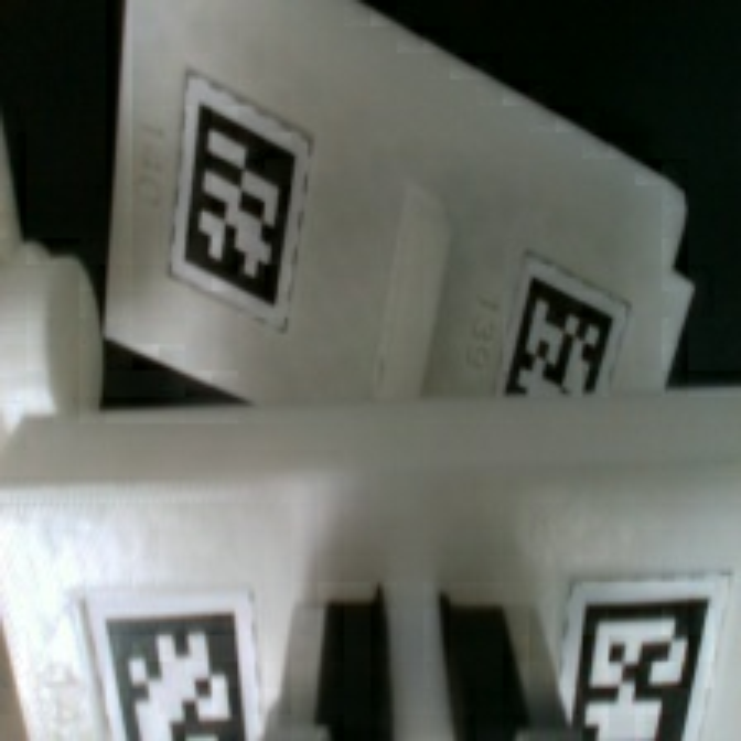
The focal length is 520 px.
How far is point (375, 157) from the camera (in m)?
0.111
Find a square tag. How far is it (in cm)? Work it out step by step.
Location: (243, 170)
Edge pixels: (180, 198), (302, 209)
Size in the image = sqrt((302 - 180)^2 + (209 - 198)^2) = 122 px
Physical size ≈ 2.6 cm
Distance = focal length * physical size / size in the image = 520 * 2.6 / 122 = 11.1 cm
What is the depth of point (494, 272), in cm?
11.6
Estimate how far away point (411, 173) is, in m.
0.111
